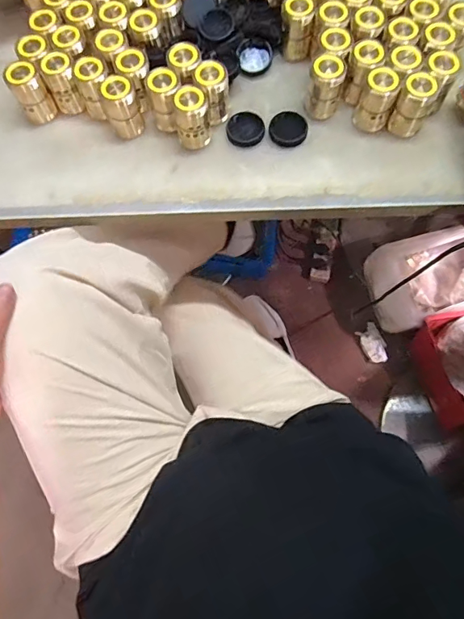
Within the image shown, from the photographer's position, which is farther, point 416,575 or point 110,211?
point 110,211

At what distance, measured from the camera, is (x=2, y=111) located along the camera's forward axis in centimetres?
54.0

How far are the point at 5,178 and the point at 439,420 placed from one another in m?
1.037

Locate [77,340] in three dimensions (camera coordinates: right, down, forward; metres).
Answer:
(-0.155, 0.031, 0.453)

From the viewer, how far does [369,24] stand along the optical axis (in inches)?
19.29

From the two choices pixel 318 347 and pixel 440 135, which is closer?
pixel 440 135

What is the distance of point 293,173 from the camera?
508 mm

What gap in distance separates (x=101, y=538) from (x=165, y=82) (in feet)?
1.550

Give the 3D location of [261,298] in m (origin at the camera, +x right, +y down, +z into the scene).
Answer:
(0.081, -0.031, 1.218)

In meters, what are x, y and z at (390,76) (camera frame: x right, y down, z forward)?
(0.168, -0.247, 0.467)

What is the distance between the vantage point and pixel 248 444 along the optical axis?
506 millimetres

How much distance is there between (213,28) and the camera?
1.781 ft

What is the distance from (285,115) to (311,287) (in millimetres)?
770

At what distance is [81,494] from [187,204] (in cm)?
32.0

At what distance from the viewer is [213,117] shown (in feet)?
1.703

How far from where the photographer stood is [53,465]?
44.4cm

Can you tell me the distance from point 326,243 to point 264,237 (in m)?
0.181

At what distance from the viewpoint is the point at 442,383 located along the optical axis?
1.052 m

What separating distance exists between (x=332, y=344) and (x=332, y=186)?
2.466ft

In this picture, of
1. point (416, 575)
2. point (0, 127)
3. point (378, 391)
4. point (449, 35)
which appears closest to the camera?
point (416, 575)

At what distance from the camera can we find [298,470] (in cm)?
48.7

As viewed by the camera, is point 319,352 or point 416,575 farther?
point 319,352

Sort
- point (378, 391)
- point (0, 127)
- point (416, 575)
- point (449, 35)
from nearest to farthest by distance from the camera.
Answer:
point (416, 575)
point (449, 35)
point (0, 127)
point (378, 391)
